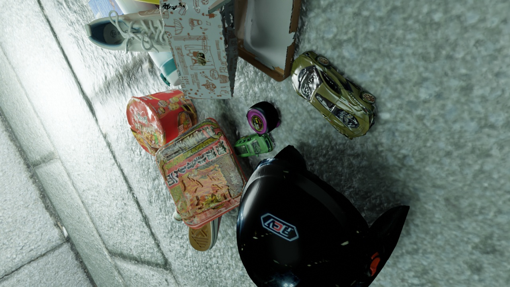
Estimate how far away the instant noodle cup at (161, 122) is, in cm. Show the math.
Edge pixels: (137, 140), (190, 100)
Physical size ≈ 15.2 cm
Size in the image = √((190 − 137)² + (140 − 100)²) = 66 px
Focal length ≈ 370 px
Depth = focal length × physical size / size in the image = 370 × 15.2 / 66 = 85.2 cm
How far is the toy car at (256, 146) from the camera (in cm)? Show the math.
Edge pixels: (235, 149), (274, 140)
Physical size ≈ 7.8 cm
Size in the image = √((274 − 235)² + (149 − 140)²) = 40 px
Depth = focal length × physical size / size in the image = 370 × 7.8 / 40 = 72.2 cm
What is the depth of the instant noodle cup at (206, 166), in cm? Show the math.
Edge pixels: (180, 134), (224, 213)
Physical size ≈ 18.7 cm
Size in the image = √((224 − 180)² + (213 − 134)²) = 90 px
Depth = focal length × physical size / size in the image = 370 × 18.7 / 90 = 76.9 cm
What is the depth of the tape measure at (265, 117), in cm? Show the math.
Edge pixels: (249, 124), (277, 110)
Physical size ≈ 5.7 cm
Size in the image = √((277 − 249)² + (124 − 110)²) = 31 px
Depth = focal length × physical size / size in the image = 370 × 5.7 / 31 = 68.0 cm
